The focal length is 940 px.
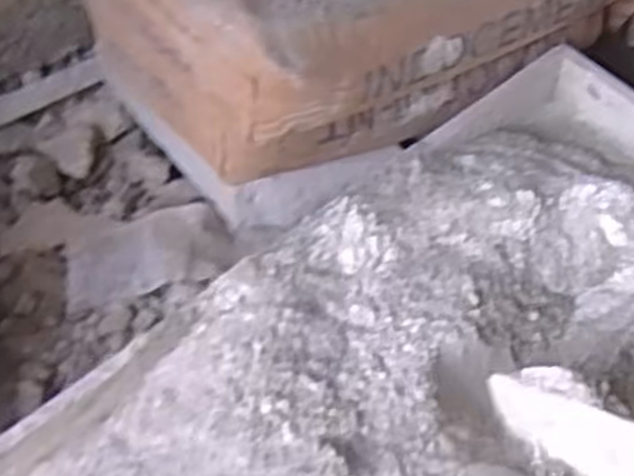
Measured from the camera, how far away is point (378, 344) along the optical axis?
32.70 inches

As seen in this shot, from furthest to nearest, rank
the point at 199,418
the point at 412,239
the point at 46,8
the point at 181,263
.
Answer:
the point at 46,8
the point at 181,263
the point at 412,239
the point at 199,418

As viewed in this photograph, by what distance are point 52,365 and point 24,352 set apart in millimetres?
34

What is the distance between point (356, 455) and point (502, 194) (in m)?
0.319

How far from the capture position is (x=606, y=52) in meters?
1.370

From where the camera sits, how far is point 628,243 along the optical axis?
0.937 m

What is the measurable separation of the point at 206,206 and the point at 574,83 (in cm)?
44.0

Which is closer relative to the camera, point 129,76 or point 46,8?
point 129,76

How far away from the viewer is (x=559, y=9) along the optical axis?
97.0 cm

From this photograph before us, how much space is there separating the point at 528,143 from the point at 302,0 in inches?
12.26

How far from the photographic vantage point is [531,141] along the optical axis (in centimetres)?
100.0

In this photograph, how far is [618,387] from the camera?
791 millimetres

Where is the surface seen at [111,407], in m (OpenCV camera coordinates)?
(-0.184, 0.152, 0.887)

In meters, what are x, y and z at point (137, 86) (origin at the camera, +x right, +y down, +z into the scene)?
(-0.198, -0.168, 1.050)

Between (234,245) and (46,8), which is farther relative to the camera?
(46,8)

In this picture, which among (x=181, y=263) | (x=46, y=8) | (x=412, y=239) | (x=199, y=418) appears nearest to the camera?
(x=199, y=418)

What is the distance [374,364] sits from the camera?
0.812 m

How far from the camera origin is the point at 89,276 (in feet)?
3.418

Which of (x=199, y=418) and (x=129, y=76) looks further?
(x=129, y=76)

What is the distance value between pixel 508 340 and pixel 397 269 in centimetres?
12.5

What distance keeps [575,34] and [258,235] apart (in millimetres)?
457

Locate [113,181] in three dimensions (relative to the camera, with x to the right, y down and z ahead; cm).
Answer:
(-24.5, -6.9, 115.9)

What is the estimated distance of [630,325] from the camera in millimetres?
868
